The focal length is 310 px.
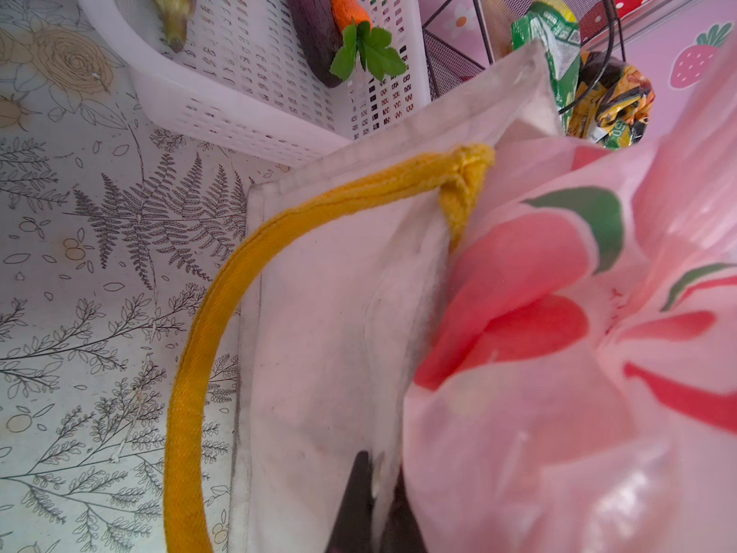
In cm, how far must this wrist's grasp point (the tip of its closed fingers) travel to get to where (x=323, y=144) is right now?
19.4

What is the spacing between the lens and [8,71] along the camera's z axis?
7.81 inches

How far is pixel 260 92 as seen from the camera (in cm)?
30.7

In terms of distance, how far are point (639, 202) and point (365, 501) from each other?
0.298 ft

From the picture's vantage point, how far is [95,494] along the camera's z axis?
0.185 metres

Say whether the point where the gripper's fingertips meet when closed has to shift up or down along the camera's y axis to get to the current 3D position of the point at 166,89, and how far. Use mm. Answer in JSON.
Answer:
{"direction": "up", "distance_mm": 144}

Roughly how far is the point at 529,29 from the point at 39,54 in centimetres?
36.9

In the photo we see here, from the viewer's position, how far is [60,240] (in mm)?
198

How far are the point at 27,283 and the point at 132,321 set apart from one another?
54mm

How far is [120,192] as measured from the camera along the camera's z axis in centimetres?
22.4

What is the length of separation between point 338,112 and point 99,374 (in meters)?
0.322

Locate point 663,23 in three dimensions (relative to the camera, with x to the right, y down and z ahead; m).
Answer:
(0.549, -0.439, 0.583)

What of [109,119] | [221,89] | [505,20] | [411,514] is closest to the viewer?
[411,514]

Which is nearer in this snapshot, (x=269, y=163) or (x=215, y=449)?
(x=215, y=449)

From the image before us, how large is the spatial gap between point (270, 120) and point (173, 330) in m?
0.154

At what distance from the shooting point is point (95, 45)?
23.1 centimetres

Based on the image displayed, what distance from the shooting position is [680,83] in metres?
0.564

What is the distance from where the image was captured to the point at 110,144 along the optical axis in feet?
0.739

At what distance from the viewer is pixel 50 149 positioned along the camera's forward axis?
0.204 m

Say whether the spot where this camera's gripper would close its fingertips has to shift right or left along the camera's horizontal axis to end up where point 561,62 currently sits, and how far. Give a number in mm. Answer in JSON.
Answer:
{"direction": "right", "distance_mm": 194}

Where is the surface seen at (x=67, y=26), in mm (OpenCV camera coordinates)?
(-204, -158, 222)

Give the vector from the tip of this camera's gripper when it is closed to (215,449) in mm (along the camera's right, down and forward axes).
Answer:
(-116, 67, 138)

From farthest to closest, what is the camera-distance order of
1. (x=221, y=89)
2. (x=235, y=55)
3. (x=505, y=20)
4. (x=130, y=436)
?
1. (x=505, y=20)
2. (x=235, y=55)
3. (x=130, y=436)
4. (x=221, y=89)

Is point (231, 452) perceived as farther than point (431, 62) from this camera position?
No

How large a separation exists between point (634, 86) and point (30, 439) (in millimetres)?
587

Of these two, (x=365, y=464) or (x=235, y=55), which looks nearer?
(x=365, y=464)

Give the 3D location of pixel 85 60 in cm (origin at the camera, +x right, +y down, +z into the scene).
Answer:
(-19.5, -13.9, 22.5)
